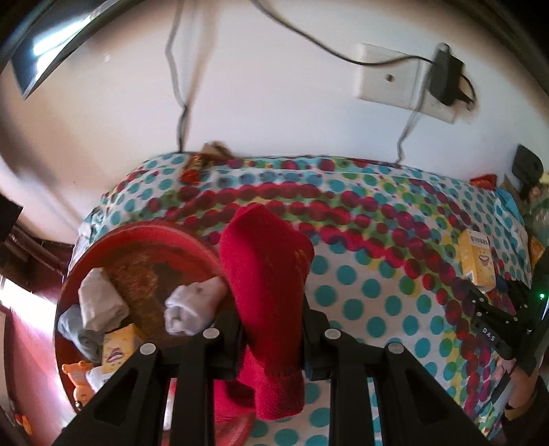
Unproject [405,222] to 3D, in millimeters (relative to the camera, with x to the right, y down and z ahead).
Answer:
(190, -20, 253)

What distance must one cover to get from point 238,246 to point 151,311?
205 millimetres

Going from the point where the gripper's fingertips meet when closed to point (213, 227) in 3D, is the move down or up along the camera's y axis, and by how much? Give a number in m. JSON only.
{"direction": "up", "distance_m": 0.047}

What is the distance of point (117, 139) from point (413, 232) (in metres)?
0.547

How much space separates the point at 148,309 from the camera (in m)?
0.219

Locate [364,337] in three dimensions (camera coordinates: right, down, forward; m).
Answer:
(0.098, 0.107, 0.188)

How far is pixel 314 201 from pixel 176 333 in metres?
0.234

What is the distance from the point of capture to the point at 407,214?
260 millimetres

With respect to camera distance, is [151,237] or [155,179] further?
[155,179]

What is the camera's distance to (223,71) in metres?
0.215

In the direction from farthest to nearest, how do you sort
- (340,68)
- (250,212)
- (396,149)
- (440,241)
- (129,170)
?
(129,170)
(396,149)
(440,241)
(340,68)
(250,212)

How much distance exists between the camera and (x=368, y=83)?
0.198m

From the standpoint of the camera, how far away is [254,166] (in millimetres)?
327

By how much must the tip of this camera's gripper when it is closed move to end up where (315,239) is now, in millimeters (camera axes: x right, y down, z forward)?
(54, -31, 122)

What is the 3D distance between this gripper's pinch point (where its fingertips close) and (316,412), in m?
0.149

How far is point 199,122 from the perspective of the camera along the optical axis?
28.9 centimetres

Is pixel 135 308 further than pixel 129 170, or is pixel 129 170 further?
pixel 129 170

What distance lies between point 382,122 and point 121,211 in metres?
0.431

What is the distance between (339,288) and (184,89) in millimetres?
343

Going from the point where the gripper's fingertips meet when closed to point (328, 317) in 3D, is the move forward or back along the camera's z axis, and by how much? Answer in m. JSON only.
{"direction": "forward", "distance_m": 0.074}

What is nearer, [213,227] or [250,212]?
[250,212]

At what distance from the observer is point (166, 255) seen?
256 mm

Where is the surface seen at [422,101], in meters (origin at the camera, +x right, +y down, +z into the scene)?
(0.214, -0.191, 0.190)

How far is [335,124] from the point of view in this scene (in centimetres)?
27.2

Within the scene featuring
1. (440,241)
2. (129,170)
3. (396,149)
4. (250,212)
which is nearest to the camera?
(250,212)

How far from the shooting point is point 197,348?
65 millimetres

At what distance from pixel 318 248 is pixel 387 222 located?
0.354 ft
